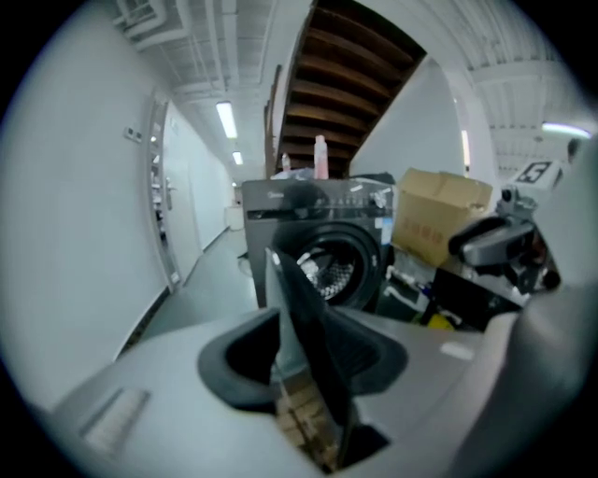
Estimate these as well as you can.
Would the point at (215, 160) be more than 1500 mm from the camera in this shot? yep
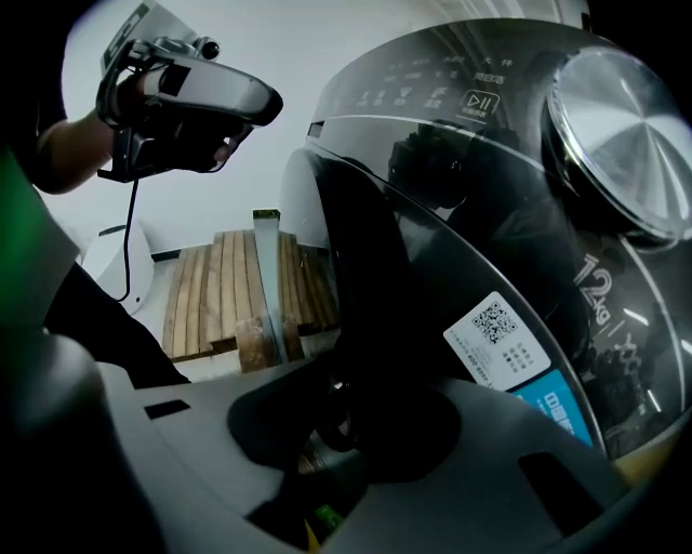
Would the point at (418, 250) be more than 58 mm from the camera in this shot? yep
